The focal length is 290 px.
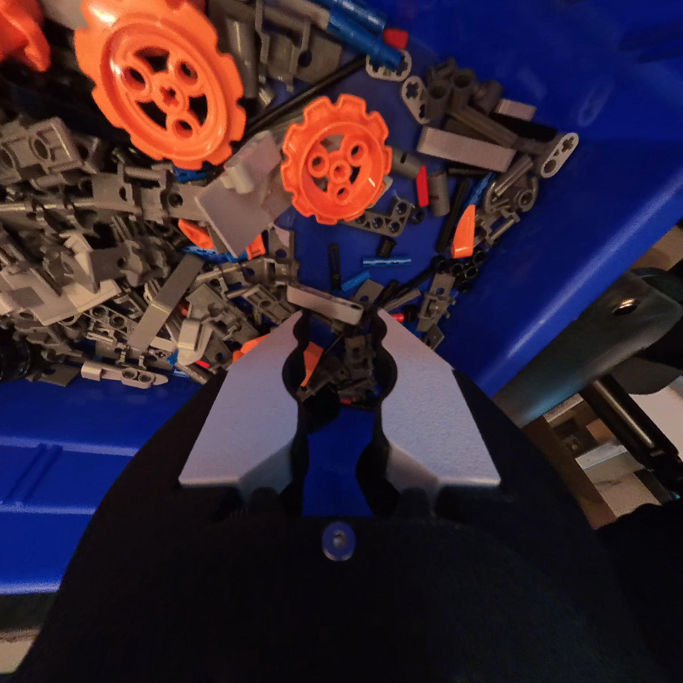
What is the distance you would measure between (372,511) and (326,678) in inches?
5.43

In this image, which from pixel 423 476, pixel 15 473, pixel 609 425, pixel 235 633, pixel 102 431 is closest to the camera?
pixel 235 633

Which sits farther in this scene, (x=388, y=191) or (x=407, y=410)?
(x=388, y=191)

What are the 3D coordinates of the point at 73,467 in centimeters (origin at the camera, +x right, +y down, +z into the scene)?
(-12.2, 5.7, 13.0)

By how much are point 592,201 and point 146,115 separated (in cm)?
15.0

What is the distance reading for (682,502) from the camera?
214 millimetres

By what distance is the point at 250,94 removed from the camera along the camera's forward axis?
89mm

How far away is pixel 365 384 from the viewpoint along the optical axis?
191 mm

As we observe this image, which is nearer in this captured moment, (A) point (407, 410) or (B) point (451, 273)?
(A) point (407, 410)

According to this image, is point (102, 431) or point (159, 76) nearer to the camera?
point (159, 76)

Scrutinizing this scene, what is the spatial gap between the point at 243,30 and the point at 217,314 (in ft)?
0.327

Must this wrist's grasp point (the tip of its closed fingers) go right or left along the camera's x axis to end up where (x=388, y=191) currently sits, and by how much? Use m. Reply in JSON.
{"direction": "right", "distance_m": 0.020}

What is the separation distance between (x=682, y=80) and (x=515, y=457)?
93 mm

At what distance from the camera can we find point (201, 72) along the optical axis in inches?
3.06

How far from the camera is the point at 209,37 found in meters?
0.073

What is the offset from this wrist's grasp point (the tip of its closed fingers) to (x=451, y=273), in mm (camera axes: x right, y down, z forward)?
(55, -19, -9)

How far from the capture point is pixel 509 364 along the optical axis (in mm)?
127

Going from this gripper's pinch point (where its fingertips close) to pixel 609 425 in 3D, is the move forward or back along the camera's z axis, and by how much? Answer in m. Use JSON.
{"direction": "forward", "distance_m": 0.097}

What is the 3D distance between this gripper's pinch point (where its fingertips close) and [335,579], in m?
0.119

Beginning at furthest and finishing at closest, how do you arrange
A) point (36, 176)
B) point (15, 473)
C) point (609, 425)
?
point (609, 425)
point (15, 473)
point (36, 176)

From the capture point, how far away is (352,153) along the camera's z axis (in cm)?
10.4

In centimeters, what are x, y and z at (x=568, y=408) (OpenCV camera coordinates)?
(123.8, 36.5, 156.1)

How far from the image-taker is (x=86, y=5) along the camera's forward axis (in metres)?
0.066

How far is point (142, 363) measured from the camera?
0.158 m

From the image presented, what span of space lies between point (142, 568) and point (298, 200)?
0.360 ft

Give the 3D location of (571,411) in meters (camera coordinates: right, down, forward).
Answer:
(1.273, 0.386, 1.584)

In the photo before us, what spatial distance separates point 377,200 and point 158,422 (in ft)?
0.522
